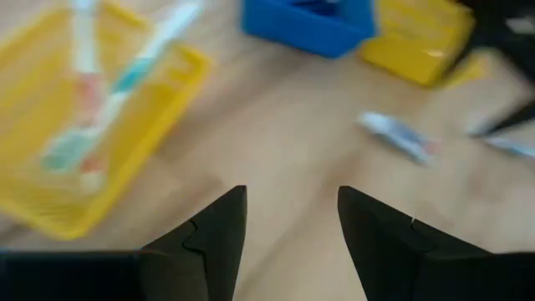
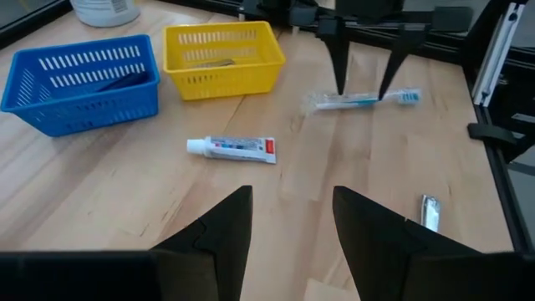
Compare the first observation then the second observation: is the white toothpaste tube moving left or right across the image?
left
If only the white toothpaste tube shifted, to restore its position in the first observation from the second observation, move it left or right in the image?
right
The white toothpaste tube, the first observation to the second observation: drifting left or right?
left
